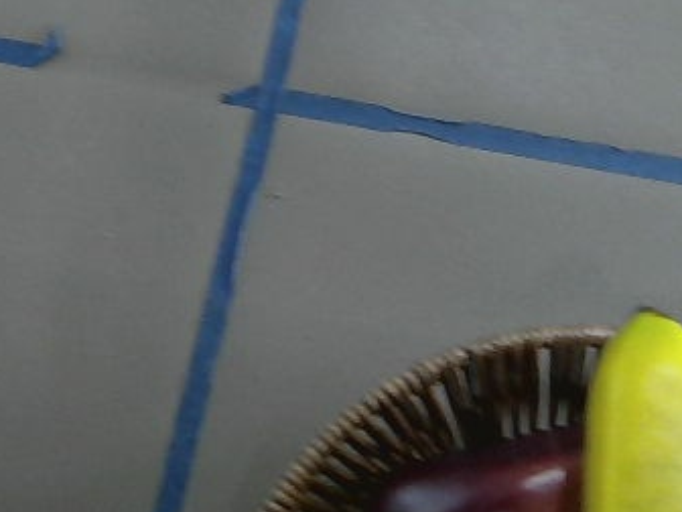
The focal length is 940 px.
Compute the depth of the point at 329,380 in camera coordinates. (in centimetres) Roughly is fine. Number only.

34

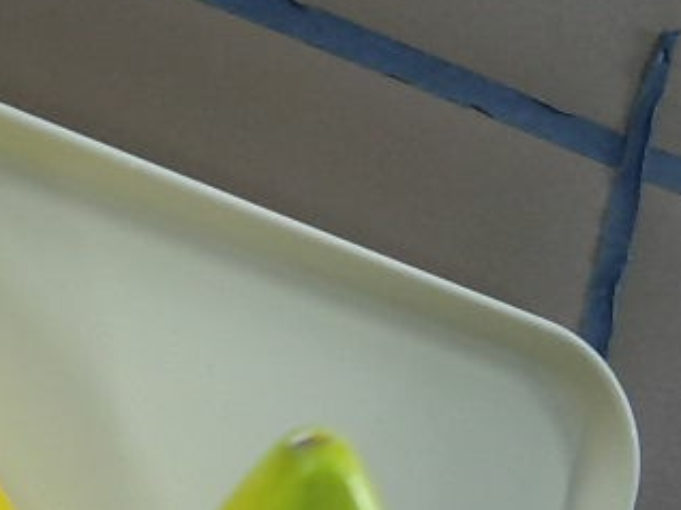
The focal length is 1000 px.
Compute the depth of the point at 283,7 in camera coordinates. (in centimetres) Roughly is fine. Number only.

24

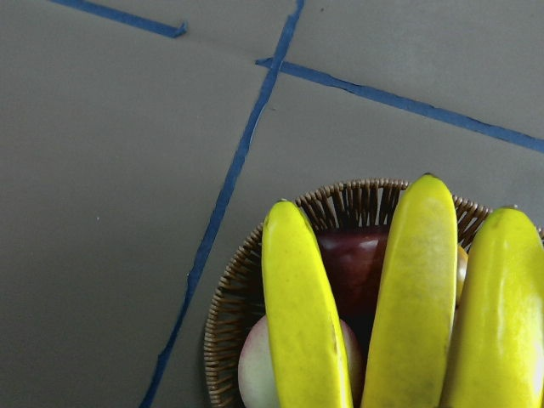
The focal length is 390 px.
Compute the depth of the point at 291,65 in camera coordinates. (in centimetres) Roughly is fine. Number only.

33

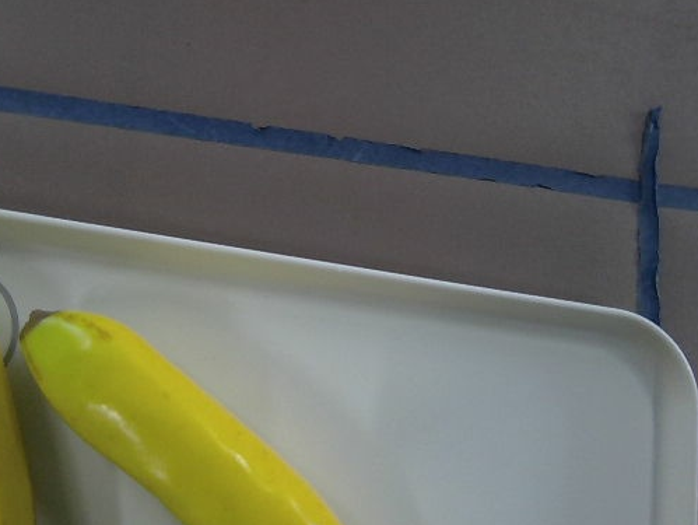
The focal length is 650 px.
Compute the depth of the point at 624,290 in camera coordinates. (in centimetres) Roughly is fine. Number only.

27

